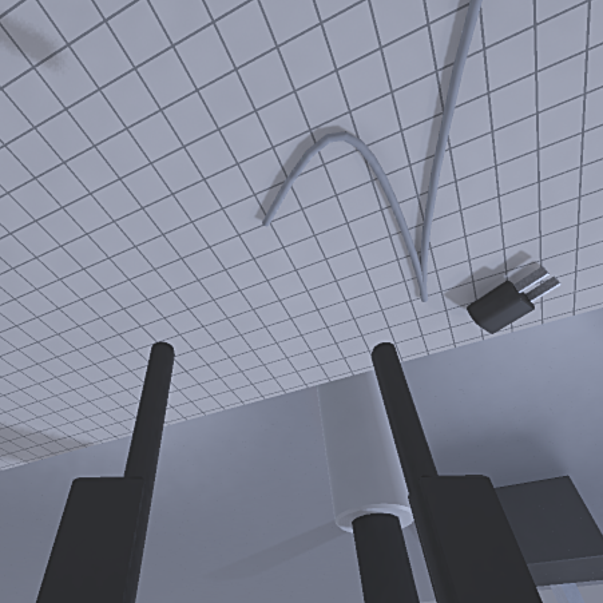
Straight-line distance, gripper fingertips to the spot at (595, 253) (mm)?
212
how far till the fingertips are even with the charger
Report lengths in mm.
77
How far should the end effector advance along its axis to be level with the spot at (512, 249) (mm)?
93
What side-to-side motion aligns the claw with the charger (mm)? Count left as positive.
-142
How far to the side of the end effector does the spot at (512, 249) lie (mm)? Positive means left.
-140
